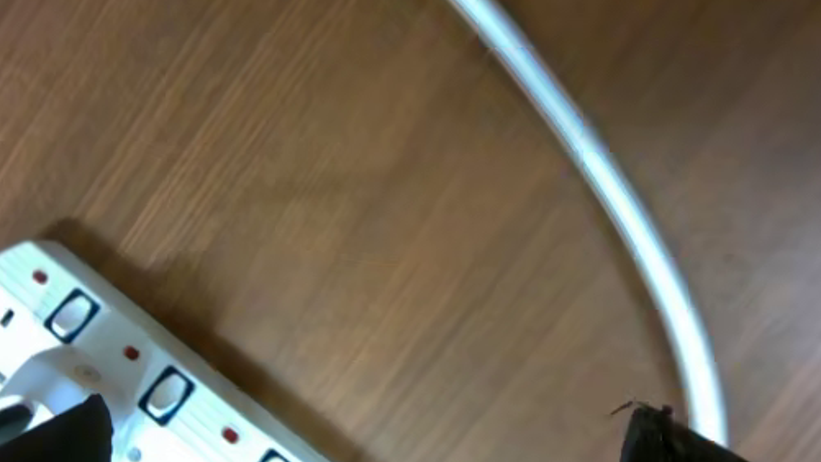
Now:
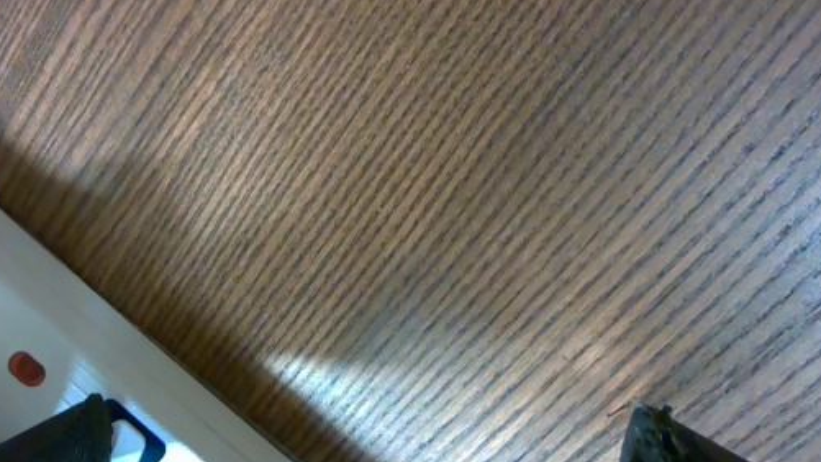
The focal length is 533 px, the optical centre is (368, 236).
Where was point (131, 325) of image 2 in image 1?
[176, 338]
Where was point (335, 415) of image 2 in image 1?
[276, 374]
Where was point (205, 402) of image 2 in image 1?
[213, 371]
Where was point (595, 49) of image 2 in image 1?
[373, 200]
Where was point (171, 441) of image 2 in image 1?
[197, 383]
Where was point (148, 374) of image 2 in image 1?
[186, 356]
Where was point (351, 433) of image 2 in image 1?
[284, 383]
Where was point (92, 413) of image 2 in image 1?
on the gripper
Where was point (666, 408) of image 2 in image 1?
on the gripper
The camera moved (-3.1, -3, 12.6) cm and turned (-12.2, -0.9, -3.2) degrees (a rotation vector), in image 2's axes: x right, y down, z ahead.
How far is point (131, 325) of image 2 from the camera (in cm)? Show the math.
Match in image 1: (176, 338)
Lens distortion: small
With the camera's turn undone = (176, 338) rotated by (12.2, 0.9, 3.2) degrees = (186, 213)
Parallax in y = 213 - 325 = -112 px
Pixels from centre = 213 - 236 = -23 px
Depth = (focal length * move down - pixels from centre * move ahead) / parallax = (533 * (-3) - (-23) * 12.6) / (-112) = (-1599 - (-289.8)) / (-112) = -1309.2 / (-112) = 11.7 cm
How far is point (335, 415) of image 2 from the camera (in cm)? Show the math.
Match in image 1: (276, 374)
Lens distortion: small
With the camera's turn undone = (276, 374) rotated by (12.2, 0.9, 3.2) degrees = (283, 253)
Parallax in y = 253 - 415 = -162 px
Pixels from centre = 253 - 236 = 17 px
Depth = (focal length * move down - pixels from centre * move ahead) / parallax = (533 * (-3) - 17 * 12.6) / (-162) = (-1599 - 214.2) / (-162) = -1813.2 / (-162) = 11.2 cm
